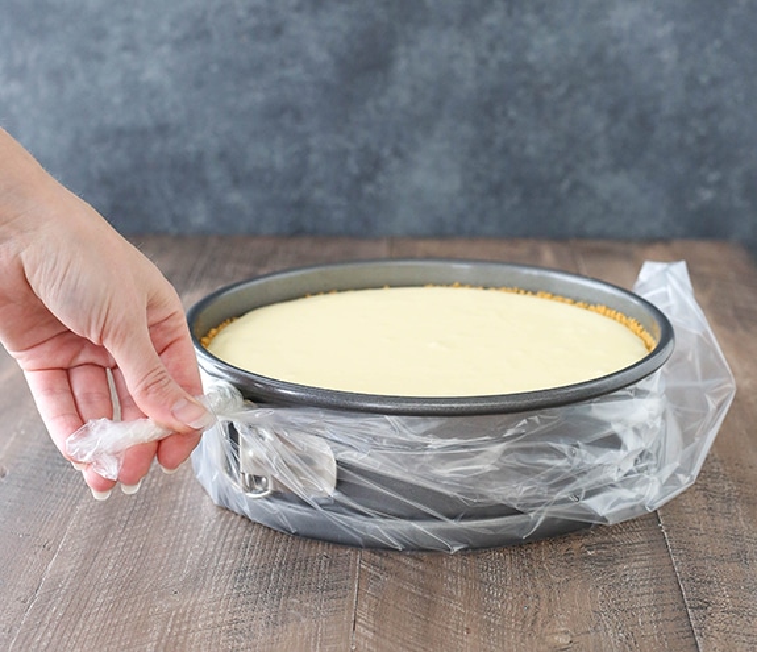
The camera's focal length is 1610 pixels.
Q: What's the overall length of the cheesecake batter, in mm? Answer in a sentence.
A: The longest measurement of the cheesecake batter is around 230 millimetres.
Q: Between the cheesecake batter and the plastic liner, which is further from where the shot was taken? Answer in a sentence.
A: Of the pair the plastic liner and the cheesecake batter, the one farther out is the cheesecake batter.
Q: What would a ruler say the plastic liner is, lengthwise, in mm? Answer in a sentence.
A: The longest side of the plastic liner is approximately 306 millimetres.
